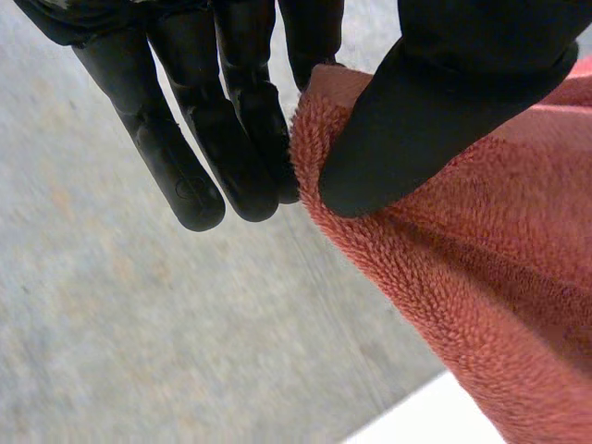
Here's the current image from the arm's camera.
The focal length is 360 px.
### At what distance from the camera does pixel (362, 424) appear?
Maybe 649 millimetres.

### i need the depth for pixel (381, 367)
Its depth is about 677 millimetres.

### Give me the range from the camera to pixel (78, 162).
621 millimetres from the camera.

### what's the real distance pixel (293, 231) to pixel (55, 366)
approx 443 millimetres

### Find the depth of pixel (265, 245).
About 671 millimetres.

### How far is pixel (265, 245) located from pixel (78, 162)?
Around 355 millimetres.

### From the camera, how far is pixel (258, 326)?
Somewhere near 640 millimetres.

